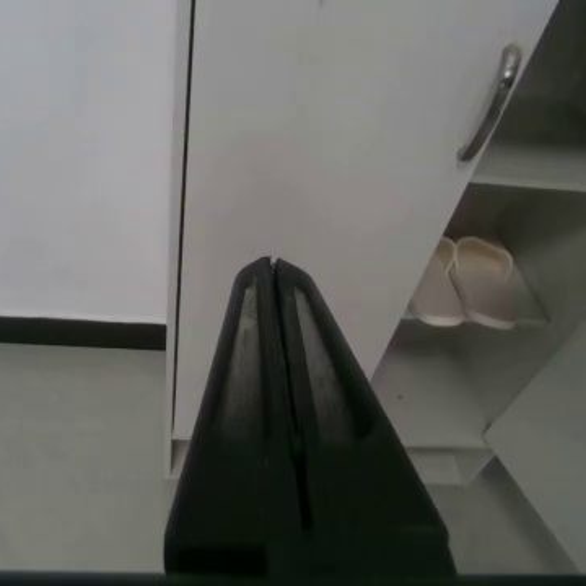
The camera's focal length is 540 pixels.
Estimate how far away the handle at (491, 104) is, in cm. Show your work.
Physical span ≈ 8.7 cm
Opposite edges: (466, 162), (518, 46)
Apparent span = √((518 - 466)² + (162 - 46)²) = 127 px
Depth = focal length · physical span / apparent span = 540 · 8.7 / 127 = 37.0 cm
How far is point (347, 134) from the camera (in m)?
0.40
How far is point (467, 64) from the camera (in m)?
0.37
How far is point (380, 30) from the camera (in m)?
0.35
